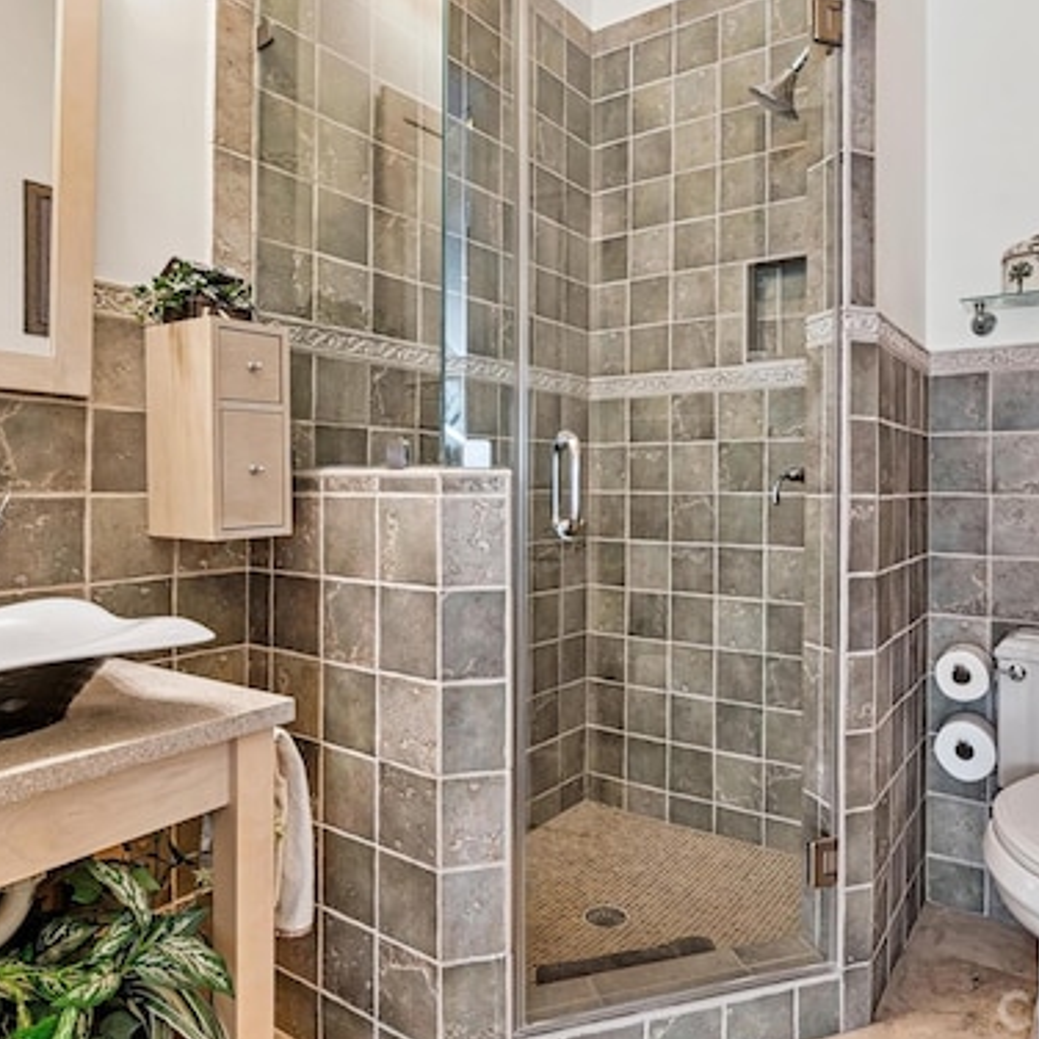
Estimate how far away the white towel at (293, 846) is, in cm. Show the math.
Edge pixels: (289, 731), (289, 939)
Actual size ≈ 34.5 cm
Size in the image = 939 - 731 = 208 px
Focal length ≈ 780 px
Depth = focal length * actual size / size in the image = 780 * 34.5 / 208 = 129.4 cm
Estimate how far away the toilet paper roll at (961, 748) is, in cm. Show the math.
Edge pixels: (964, 713), (964, 784)
Actual size ≈ 18.1 cm
Size in the image = 784 - 713 = 71 px
Depth = focal length * actual size / size in the image = 780 * 18.1 / 71 = 198.8 cm
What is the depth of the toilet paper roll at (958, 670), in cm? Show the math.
Edge pixels: (962, 643), (962, 703)
Actual size ≈ 15.4 cm
Size in the image = 703 - 643 = 60 px
Depth = focal length * actual size / size in the image = 780 * 15.4 / 60 = 200.2 cm
